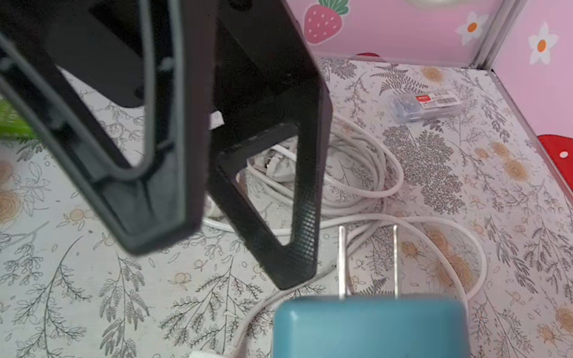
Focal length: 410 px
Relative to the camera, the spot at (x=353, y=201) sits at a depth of 46.6 cm.
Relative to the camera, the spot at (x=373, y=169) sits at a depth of 49.2 cm.
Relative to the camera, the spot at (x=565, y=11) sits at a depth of 58.4 cm.
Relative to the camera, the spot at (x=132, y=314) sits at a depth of 38.1 cm.
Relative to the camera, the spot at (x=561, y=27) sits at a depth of 59.4 cm.
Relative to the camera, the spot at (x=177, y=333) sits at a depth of 37.3 cm.
